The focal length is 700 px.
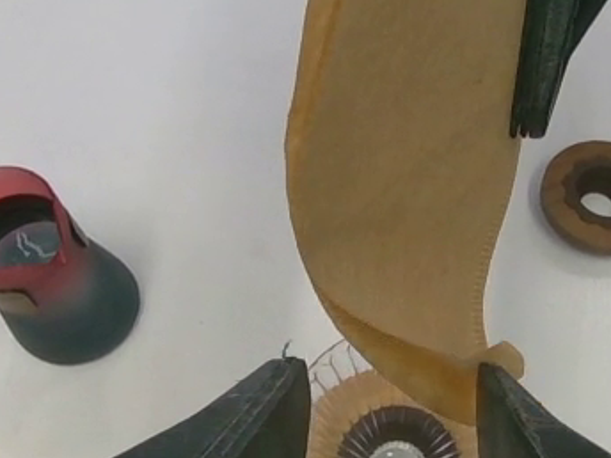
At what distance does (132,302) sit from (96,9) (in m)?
0.31

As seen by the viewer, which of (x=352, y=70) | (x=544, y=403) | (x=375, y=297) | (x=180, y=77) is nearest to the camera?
(x=352, y=70)

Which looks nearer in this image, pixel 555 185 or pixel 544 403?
pixel 544 403

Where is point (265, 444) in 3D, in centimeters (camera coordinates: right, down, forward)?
(-0.6, 3.3, 10.6)

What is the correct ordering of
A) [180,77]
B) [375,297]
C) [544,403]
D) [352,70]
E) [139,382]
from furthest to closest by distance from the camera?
[180,77], [139,382], [544,403], [375,297], [352,70]

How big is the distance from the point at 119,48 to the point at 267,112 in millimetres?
154

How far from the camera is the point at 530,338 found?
19.32 inches

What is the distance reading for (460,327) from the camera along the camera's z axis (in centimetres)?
16.5

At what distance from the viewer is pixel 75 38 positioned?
26.75 inches

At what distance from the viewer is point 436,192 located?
0.15m

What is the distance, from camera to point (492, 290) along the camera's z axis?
1.683 ft

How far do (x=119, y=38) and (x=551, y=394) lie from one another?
490mm

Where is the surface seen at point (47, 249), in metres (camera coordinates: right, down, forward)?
(-0.155, 0.014, 0.451)

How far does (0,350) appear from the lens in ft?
1.73

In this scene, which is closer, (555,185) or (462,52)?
(462,52)

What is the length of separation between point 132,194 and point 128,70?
5.18 inches

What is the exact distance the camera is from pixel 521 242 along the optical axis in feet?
1.74

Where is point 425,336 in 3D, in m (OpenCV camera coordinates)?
(0.027, 0.025, 0.156)

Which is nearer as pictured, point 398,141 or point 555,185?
point 398,141

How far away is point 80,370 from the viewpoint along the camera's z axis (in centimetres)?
51.4

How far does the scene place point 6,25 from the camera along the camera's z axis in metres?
0.69

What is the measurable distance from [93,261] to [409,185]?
37.7cm

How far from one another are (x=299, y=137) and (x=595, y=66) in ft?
1.90
